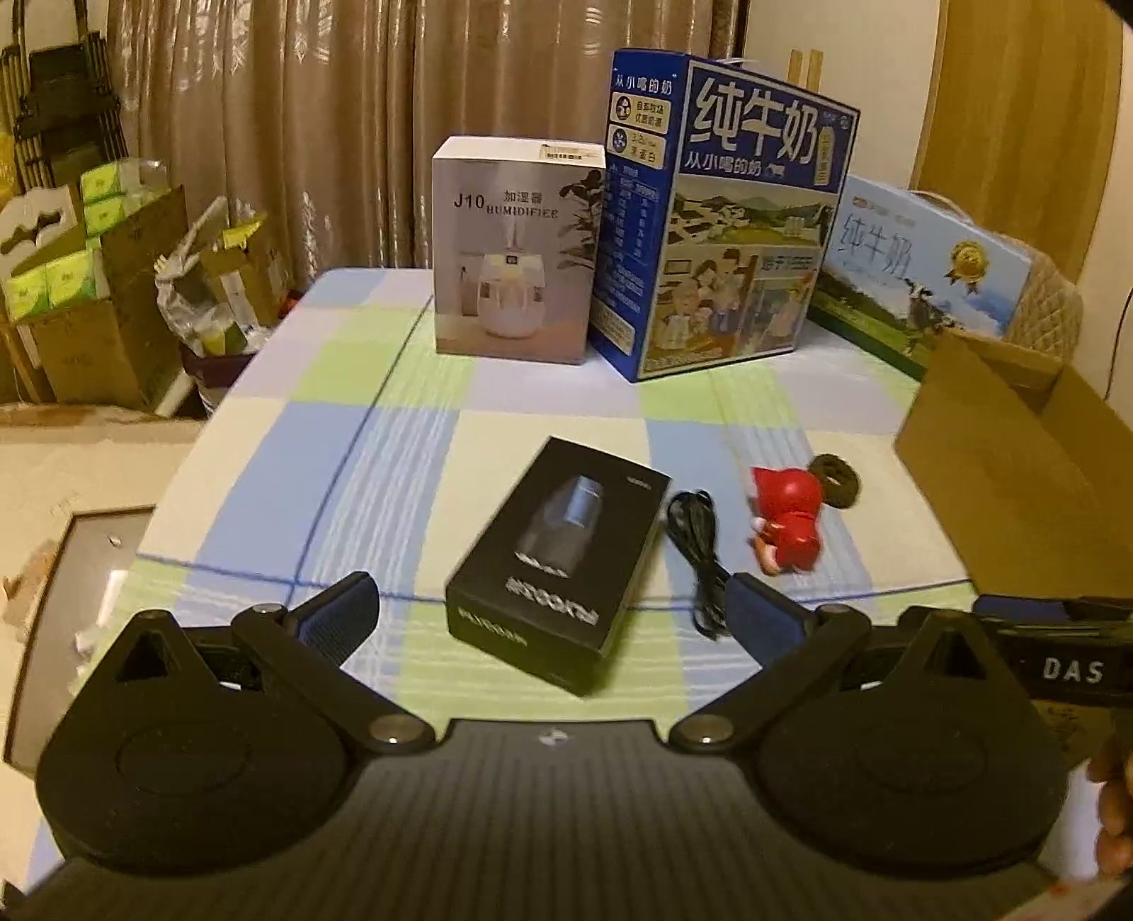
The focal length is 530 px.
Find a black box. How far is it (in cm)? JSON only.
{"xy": [540, 589], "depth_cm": 23.6}
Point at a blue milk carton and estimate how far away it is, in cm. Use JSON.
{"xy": [726, 164], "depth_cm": 34.5}
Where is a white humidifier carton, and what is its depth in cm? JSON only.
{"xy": [517, 206], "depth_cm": 37.1}
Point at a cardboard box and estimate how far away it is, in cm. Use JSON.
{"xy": [1005, 436], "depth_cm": 26.8}
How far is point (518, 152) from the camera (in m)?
0.363
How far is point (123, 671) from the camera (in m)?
0.060
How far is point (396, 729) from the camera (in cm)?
5.9
